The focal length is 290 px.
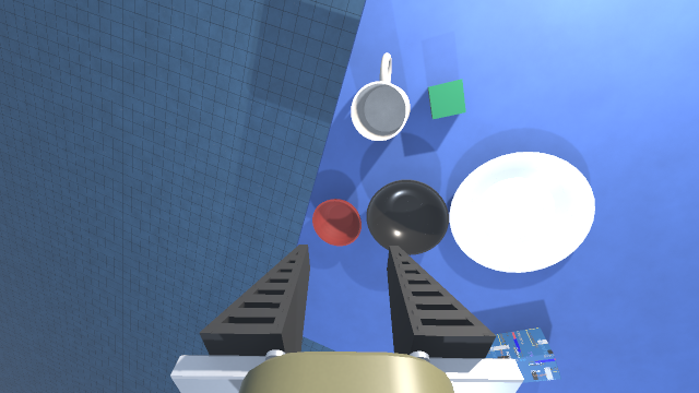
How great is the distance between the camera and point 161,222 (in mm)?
1461

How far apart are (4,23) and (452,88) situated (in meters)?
2.013

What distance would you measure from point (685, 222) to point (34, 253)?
110.63 inches

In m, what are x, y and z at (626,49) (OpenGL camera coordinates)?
(0.353, 0.187, -0.366)

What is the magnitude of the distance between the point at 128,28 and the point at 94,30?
0.568 ft

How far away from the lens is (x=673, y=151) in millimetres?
389

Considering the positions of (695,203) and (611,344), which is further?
(611,344)

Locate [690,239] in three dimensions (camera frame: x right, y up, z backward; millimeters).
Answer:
(497, -63, -418)

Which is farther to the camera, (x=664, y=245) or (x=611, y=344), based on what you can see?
(x=611, y=344)

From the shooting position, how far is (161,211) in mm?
1437

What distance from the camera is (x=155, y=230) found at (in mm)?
1488

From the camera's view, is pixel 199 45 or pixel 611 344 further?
pixel 199 45

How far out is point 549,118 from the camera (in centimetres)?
40.9

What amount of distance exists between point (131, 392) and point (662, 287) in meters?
2.873

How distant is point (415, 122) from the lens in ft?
1.482

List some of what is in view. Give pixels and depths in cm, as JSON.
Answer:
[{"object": "box", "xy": [526, 354], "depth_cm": 47.9}, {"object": "plate", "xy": [522, 212], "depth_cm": 45.5}, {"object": "block", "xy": [447, 99], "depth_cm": 39.2}, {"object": "bowl", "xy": [407, 216], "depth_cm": 50.0}, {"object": "mug", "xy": [380, 106], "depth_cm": 45.2}]

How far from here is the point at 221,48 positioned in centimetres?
110.5

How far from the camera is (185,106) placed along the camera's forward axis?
122.0cm
